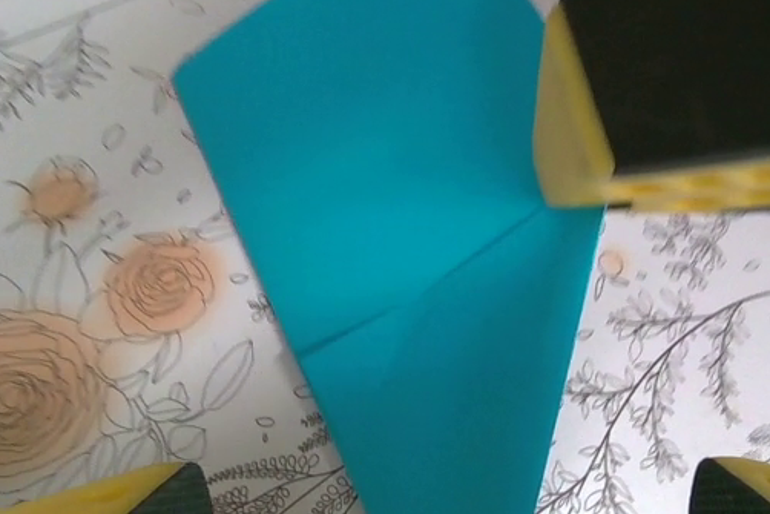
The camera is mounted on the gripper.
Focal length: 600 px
1. From the tips of the fingers, how far is it to the teal paper at pixel [362, 111]? (Unit: inches) A rough figure will do.
4
